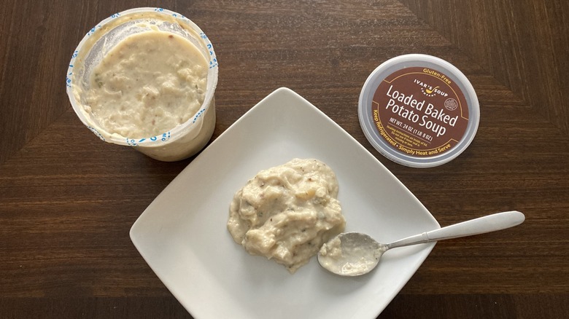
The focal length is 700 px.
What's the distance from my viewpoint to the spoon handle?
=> 58.2 centimetres
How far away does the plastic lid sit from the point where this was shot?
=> 63.8 centimetres
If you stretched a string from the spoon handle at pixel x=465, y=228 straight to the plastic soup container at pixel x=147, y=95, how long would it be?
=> 28.2 centimetres
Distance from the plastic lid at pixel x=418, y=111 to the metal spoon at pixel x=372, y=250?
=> 13.8 centimetres
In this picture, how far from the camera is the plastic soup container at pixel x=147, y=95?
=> 56.0 centimetres
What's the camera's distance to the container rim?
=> 53.7 centimetres
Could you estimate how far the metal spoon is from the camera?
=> 59.2 centimetres
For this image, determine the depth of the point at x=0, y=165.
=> 62.0 centimetres
